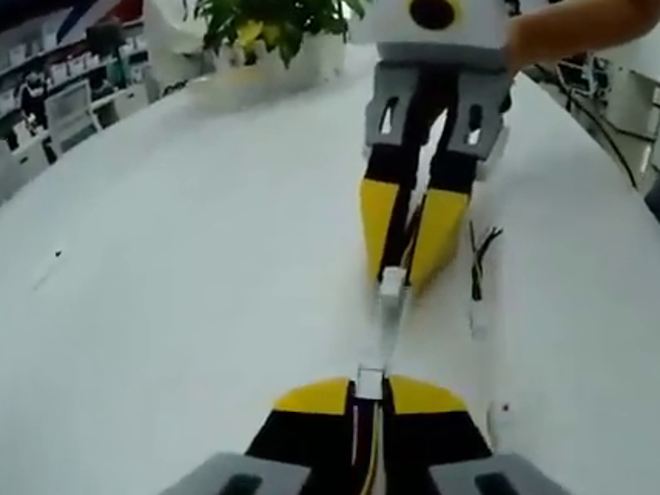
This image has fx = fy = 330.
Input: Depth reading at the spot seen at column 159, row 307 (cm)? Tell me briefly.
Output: Roughly 20.2 cm.
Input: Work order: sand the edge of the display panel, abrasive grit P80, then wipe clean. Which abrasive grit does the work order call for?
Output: The work order calls for P80 grit.
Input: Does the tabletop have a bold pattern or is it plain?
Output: The tabletop is plain, with no bold pattern on it.
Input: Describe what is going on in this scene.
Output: Two robotic grippers face each other over a table, each holding a small connector with thin wires. Another small bundle of wires lies on the table nearby. A plant stands at the far side, with a cluttered room behind it.
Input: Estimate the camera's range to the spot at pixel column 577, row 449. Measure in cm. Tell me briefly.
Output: Close to 9.3 cm.
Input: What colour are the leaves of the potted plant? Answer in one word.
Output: Green
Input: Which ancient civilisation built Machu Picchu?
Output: The Inca
